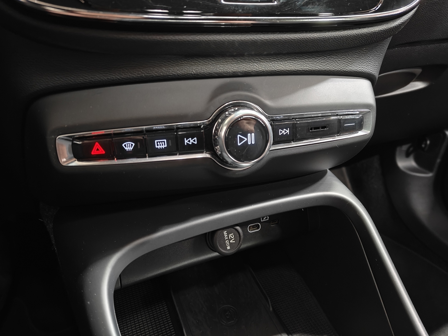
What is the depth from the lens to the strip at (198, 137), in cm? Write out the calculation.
Edges: (59, 135), (360, 135)
True span across the view ≈ 22.1 cm
Span in the image = 360 - 59 = 301 px
Focal length ≈ 310 px
Depth = focal length * true span / span in the image = 310 * 22.1 / 301 = 22.8 cm
